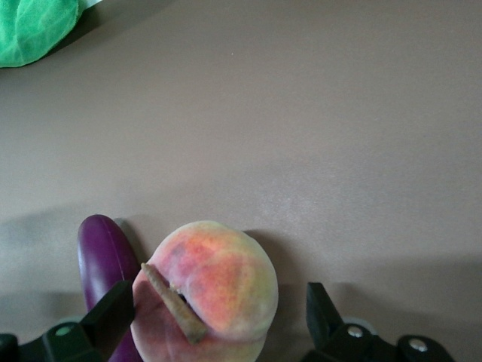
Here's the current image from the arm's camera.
To crop the eggplant near x=108, y=260 out of this picture while leaving the peach near x=208, y=262 in, which edge, right or left, should the crop come from?
left
If someone named the wrong side of the peach near x=208, y=262 for the eggplant near x=108, y=260 from the camera's view, which side would a correction say: left or right?
left
